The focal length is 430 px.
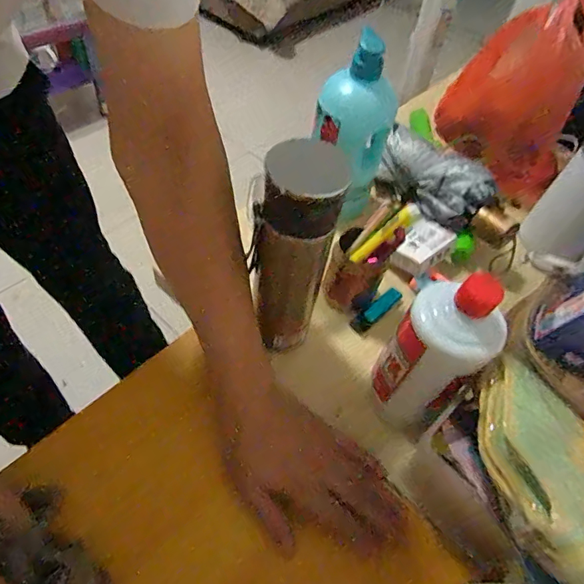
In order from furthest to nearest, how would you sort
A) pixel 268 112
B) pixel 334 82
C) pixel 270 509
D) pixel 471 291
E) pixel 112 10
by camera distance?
1. pixel 268 112
2. pixel 334 82
3. pixel 270 509
4. pixel 471 291
5. pixel 112 10

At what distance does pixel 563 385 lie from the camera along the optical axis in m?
0.388

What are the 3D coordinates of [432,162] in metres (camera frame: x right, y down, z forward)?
(0.191, -0.176, 0.606)

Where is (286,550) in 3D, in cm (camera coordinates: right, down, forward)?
(-0.5, 23.1, 38.3)

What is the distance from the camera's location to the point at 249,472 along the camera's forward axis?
1.332 ft

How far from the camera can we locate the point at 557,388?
0.385 meters

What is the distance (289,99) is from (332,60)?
0.223 feet

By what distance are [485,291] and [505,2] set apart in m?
1.066

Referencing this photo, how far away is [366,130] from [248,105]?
0.577ft

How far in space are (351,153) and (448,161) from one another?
15.7 cm

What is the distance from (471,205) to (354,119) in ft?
0.634

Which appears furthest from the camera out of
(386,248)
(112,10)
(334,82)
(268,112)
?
(268,112)

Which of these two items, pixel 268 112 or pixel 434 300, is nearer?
pixel 434 300

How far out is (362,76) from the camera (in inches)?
19.19

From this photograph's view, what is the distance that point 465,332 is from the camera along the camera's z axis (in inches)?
13.80

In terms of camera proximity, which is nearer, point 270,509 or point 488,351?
point 488,351

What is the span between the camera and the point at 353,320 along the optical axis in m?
0.521

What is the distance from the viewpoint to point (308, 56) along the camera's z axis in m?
0.537

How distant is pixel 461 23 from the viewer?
116.5 cm

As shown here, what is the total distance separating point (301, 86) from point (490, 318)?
0.371 meters

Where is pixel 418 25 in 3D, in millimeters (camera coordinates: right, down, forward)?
(344, -732, 1227)

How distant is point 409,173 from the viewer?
62.0 centimetres

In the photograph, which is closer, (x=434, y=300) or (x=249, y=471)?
(x=434, y=300)
